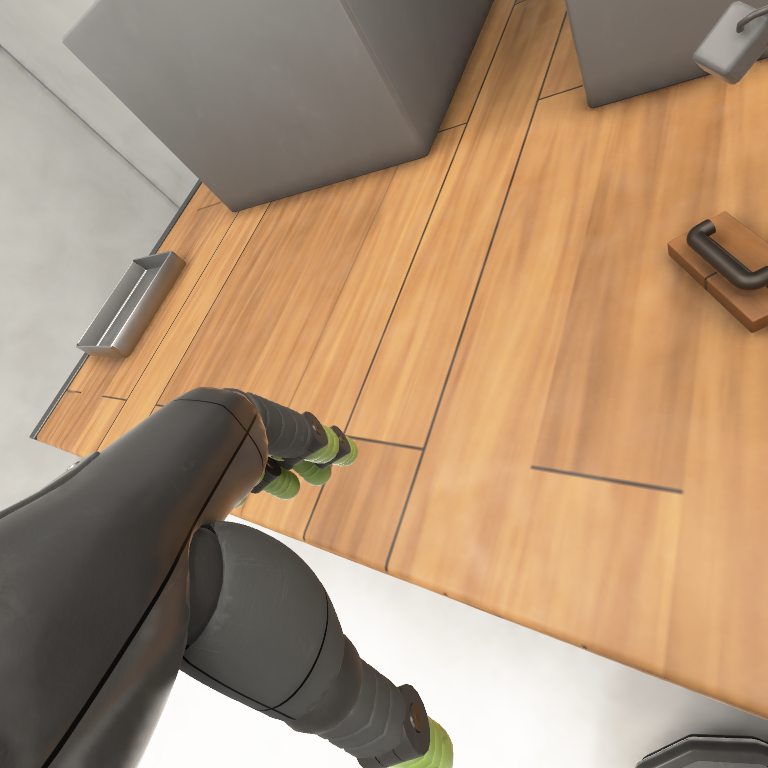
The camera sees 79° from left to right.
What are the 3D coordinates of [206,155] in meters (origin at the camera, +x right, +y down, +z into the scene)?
(-0.409, -0.527, 1.069)

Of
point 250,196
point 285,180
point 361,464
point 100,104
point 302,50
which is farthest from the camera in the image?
point 100,104

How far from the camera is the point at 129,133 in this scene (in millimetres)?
2947

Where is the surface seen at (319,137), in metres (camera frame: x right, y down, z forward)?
(-0.127, -0.484, 0.910)

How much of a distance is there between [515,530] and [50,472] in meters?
3.388

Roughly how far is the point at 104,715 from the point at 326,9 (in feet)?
2.858

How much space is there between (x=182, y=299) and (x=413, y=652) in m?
1.183

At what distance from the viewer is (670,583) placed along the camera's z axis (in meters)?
0.367

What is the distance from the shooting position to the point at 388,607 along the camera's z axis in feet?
4.860

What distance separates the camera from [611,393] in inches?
18.34

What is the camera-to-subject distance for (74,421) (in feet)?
3.667

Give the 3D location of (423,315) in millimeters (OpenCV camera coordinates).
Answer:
(57, -98, 664)

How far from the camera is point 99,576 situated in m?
0.069

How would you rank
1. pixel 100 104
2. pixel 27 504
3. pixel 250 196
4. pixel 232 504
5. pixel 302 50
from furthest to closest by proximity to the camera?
1. pixel 100 104
2. pixel 250 196
3. pixel 302 50
4. pixel 232 504
5. pixel 27 504

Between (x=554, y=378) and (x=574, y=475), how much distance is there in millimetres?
112

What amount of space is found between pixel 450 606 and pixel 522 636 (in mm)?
222

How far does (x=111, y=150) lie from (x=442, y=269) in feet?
11.180

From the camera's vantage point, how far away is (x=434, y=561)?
0.476 m

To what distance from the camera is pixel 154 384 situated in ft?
3.262

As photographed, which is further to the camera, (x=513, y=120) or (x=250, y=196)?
(x=250, y=196)

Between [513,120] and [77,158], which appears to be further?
[77,158]

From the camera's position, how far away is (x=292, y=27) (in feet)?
2.400
